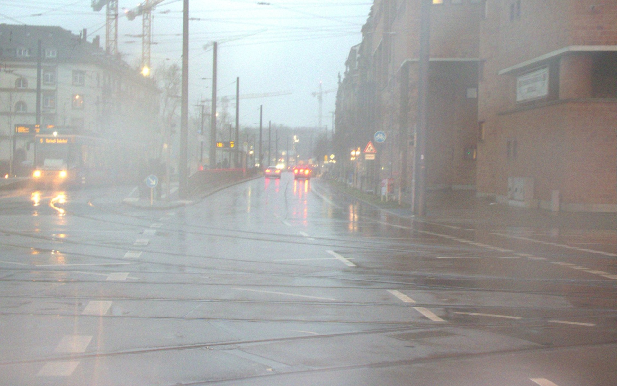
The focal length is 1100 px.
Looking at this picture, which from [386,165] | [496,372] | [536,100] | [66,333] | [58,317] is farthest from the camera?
[386,165]

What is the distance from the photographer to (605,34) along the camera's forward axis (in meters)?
43.4

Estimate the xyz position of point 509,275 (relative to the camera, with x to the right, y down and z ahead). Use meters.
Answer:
(2.92, 1.24, 15.83)

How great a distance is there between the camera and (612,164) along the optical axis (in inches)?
1712

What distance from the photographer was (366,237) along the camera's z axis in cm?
6885

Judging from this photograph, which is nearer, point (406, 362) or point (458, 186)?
point (406, 362)

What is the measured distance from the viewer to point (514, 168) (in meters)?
54.6

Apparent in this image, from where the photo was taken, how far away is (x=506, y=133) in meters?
58.6

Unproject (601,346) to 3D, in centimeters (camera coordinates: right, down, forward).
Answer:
(262, 139, 980)

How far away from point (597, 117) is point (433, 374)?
121ft

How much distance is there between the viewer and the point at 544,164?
48.5 m

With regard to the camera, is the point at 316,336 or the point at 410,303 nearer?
the point at 316,336

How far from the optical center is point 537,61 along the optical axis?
5028 cm

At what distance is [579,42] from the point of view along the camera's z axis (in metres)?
43.7

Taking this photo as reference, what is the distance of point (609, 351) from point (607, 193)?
35203 mm

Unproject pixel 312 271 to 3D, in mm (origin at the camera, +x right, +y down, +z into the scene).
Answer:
(87, 1203, 16089)

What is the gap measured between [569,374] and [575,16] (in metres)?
37.8

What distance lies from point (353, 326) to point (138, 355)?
106 inches

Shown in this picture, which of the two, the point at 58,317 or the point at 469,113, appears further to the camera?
the point at 469,113

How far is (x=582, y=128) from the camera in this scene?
143 ft

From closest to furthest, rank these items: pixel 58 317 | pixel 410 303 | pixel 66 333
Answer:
pixel 66 333 < pixel 58 317 < pixel 410 303

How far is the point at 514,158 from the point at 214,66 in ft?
72.0

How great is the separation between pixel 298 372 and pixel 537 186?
4126 cm
